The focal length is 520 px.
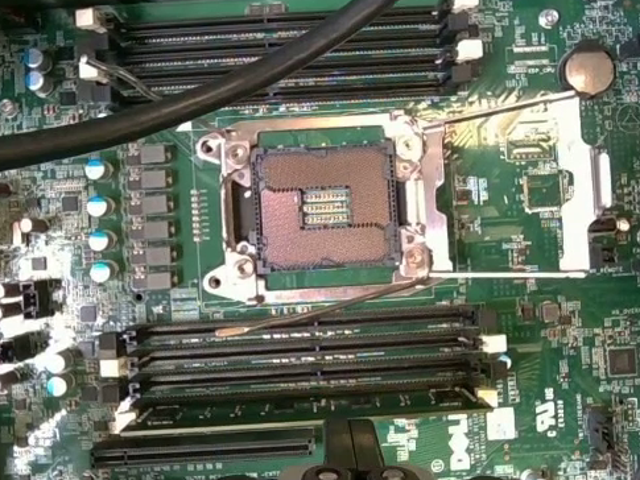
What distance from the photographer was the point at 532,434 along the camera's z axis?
21.8cm

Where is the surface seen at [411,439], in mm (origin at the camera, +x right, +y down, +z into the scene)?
(38, 84, 217)

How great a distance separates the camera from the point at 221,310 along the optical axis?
21.6cm

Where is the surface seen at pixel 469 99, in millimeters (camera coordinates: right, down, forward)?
(63, -59, 219)

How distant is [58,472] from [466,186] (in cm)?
20.9

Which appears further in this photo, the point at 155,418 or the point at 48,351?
the point at 48,351

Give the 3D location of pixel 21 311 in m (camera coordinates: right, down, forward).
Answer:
(-0.124, 0.030, 0.212)

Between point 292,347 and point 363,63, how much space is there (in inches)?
4.77

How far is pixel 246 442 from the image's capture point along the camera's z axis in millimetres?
210

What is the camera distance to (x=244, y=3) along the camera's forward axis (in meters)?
0.216

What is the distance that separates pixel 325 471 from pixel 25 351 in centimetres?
15.8

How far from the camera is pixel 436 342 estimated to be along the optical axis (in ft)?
0.705

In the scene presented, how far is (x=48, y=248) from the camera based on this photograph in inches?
8.43

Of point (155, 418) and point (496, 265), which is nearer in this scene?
point (155, 418)

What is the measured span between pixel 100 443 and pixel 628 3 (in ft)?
0.948

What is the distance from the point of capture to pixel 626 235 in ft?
0.720

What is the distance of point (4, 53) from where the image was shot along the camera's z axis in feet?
0.704

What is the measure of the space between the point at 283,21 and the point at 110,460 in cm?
19.3

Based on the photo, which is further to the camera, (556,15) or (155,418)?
(556,15)

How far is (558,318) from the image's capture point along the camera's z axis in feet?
0.718

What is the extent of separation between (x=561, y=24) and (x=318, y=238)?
5.41 inches
